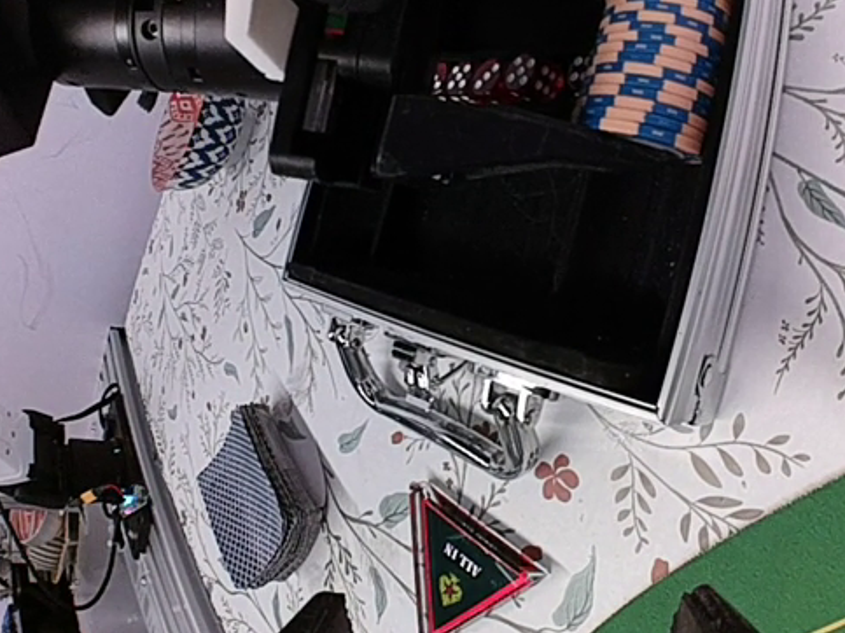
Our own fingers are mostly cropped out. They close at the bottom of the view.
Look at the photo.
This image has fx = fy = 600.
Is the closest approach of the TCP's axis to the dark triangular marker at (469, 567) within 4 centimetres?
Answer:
no
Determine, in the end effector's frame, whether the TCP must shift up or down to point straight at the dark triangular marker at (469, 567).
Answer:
You'd move down.
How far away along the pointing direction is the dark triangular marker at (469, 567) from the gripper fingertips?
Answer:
Looks like 3.3 inches.
